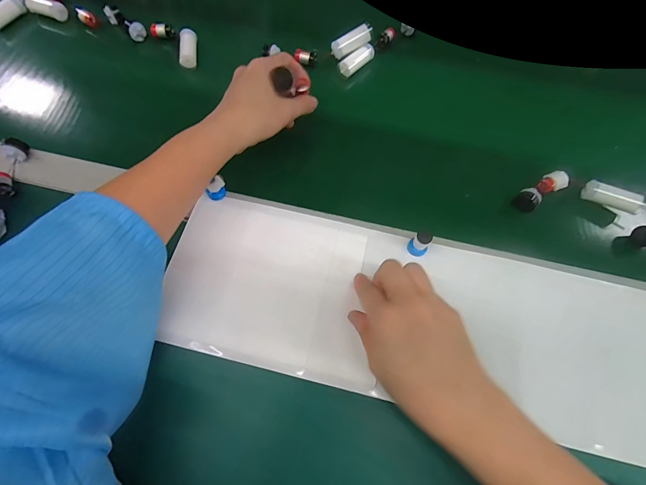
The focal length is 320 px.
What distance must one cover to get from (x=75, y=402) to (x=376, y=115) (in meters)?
0.524

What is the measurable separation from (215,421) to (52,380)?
16.5cm

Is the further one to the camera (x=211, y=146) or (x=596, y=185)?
(x=596, y=185)

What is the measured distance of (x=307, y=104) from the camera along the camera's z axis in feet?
1.098

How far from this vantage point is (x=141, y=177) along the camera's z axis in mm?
242

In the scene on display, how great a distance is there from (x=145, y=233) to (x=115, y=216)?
2.1 cm

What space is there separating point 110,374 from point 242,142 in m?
0.208

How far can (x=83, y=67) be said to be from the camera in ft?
1.695

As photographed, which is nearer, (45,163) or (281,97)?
(281,97)

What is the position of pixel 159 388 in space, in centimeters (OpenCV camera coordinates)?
(-14.1, 12.6, 27.6)

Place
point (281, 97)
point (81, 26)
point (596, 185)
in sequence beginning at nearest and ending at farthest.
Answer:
point (281, 97) → point (596, 185) → point (81, 26)

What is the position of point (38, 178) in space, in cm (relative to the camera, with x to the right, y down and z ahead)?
(-31.0, -7.0, 34.8)

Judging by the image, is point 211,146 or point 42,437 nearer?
point 42,437

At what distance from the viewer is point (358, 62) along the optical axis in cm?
41.6

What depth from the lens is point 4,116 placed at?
1.635 feet

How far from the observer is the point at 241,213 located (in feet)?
1.093

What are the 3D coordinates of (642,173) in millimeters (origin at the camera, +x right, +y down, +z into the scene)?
(482, -105, 482)

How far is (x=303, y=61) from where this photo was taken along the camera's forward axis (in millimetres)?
414

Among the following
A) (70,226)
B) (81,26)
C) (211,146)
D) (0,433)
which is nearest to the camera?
(0,433)

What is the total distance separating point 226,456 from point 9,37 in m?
0.619

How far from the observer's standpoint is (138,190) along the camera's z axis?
24.0 cm

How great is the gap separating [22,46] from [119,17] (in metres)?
0.165

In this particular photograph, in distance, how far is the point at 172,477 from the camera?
0.270 meters
